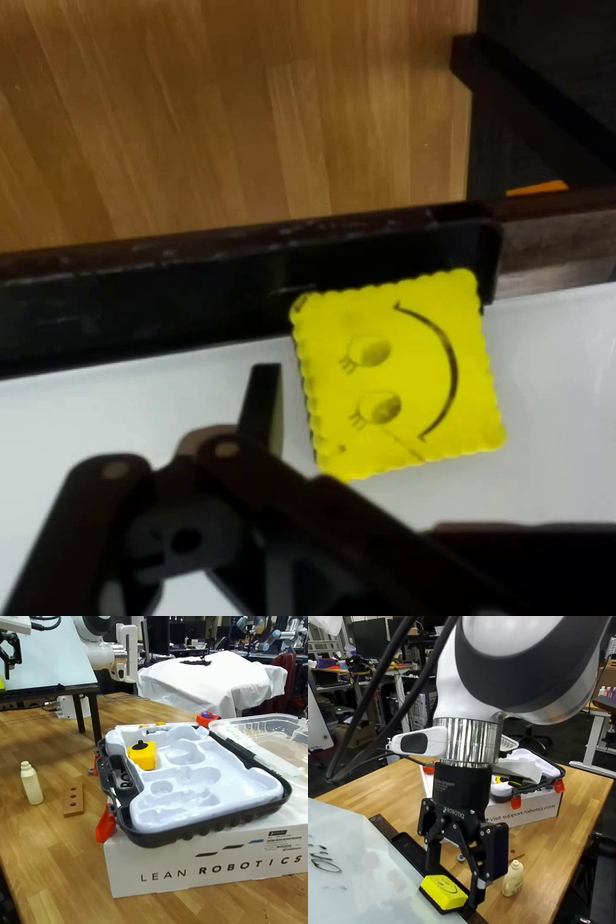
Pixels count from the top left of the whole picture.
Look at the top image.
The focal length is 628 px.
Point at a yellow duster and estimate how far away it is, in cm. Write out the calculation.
Position in the image: (399, 376)
Opposite edges: (304, 392), (488, 357)
Apparent size = √((488 - 304)² + (392 - 357)²) = 187 px
Real size ≈ 5.1 cm
Distance from the camera = focal length × real size / apparent size = 628 × 5.1 / 187 = 17.1 cm
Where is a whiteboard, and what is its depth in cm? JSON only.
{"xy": [47, 454], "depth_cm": 17.9}
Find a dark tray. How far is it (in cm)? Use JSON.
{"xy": [47, 332], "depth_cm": 17.5}
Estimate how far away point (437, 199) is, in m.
0.42
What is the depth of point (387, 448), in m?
0.17
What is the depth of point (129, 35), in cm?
31.6
